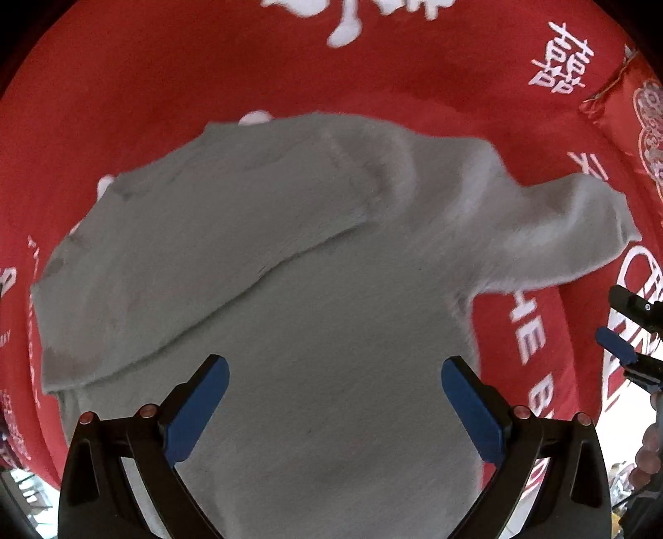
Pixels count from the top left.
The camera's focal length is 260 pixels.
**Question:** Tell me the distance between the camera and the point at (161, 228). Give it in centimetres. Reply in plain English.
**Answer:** About 19.6 cm.

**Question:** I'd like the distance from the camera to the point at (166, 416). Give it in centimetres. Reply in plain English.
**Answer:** Estimated at 6.0 cm.

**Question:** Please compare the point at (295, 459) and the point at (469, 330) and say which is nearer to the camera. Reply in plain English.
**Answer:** The point at (295, 459) is closer to the camera.

